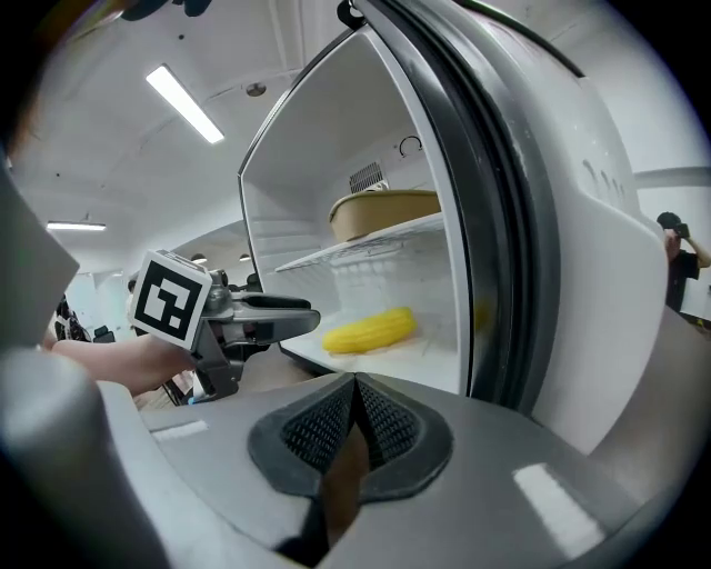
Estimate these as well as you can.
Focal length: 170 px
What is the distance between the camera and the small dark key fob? I can't see the small dark key fob here.
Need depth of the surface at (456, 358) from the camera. About 188 millimeters
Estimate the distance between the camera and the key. I don't see a key.
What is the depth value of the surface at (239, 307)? About 150 millimeters
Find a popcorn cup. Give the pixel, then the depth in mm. The camera can't see the popcorn cup from here.
